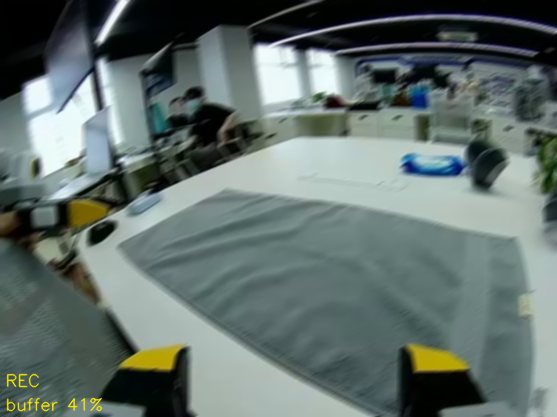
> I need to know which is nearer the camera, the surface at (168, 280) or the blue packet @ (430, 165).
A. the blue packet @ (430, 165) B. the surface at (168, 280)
B
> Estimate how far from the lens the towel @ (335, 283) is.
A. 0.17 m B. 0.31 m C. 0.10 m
B
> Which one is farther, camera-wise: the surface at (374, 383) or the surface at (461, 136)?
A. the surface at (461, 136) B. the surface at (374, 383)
A
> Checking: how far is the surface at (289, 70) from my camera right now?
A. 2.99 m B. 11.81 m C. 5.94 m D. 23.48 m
C
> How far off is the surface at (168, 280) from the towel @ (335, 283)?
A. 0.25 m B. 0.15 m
A
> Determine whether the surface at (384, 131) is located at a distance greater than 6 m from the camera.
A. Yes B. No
B
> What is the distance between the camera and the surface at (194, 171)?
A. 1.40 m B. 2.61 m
B
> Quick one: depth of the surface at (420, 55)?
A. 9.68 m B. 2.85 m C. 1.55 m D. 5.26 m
D
